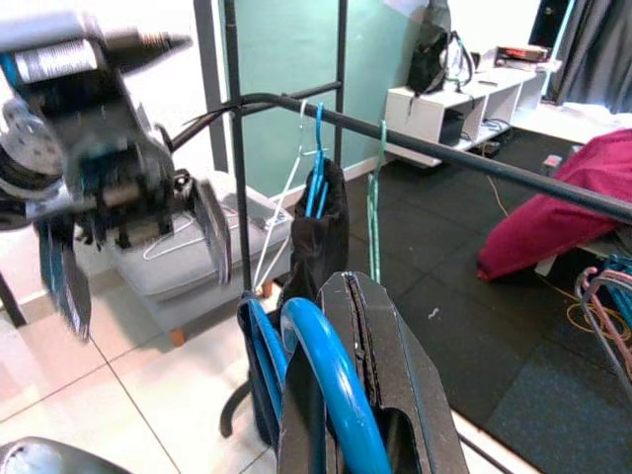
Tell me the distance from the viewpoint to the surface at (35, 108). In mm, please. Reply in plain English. In camera coordinates, the surface at (35, 108) has a depth of 197 mm.
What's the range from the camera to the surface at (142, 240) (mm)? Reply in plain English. Seen from the camera, the surface at (142, 240) lies at a depth of 262 mm.
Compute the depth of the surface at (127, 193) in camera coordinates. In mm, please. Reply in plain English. Measured from the camera, the surface at (127, 193) is 239 mm away.
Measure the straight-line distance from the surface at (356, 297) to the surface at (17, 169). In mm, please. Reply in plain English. The direct distance between the surface at (356, 297) and the surface at (17, 169) works out to 280 mm.
